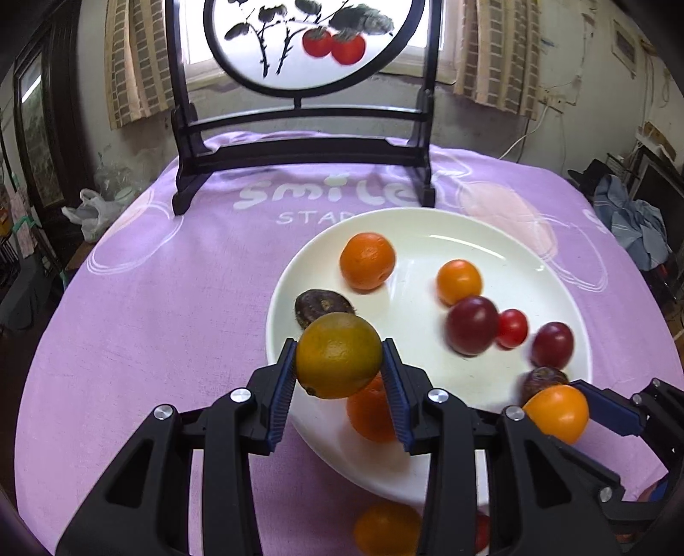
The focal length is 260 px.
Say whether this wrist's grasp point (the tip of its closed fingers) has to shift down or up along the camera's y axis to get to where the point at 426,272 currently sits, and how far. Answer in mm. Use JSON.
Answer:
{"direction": "up", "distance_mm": 43}

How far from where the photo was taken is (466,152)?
1.411 feet

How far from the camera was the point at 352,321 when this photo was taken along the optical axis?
11.0cm

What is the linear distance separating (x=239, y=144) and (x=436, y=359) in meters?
0.364

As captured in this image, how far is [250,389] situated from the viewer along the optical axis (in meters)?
0.083

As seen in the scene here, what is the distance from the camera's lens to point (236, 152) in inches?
12.99

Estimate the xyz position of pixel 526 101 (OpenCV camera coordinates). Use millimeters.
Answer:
(630, -606, 551)

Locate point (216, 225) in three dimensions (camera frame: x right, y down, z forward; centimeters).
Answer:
(-14.0, -6.5, 27.6)

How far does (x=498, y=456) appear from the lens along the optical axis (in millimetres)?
55

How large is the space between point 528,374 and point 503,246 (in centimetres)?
13.8

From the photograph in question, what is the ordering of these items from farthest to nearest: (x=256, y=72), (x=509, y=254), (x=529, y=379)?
(x=256, y=72), (x=509, y=254), (x=529, y=379)

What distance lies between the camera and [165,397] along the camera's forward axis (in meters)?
0.147

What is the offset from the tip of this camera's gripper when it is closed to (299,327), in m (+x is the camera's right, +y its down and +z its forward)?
(-0.027, -0.003, 0.046)

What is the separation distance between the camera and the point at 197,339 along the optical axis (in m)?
0.182

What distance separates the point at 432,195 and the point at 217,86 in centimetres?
90.9

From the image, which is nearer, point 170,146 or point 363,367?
point 363,367

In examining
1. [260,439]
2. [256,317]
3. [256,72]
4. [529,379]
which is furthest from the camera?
[256,72]

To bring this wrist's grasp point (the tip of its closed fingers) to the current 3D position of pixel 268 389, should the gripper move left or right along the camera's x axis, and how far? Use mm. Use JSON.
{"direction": "left", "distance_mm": 24}

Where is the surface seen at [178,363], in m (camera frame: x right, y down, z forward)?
(-0.122, 0.062, 0.167)

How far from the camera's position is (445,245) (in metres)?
0.243

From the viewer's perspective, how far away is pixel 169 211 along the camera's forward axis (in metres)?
0.313

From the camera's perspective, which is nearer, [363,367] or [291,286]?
[363,367]

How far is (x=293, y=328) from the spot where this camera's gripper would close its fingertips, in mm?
51

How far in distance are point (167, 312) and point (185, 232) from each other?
120mm

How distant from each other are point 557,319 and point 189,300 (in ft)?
1.076

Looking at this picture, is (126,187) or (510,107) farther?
(126,187)

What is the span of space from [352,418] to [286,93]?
0.356 m
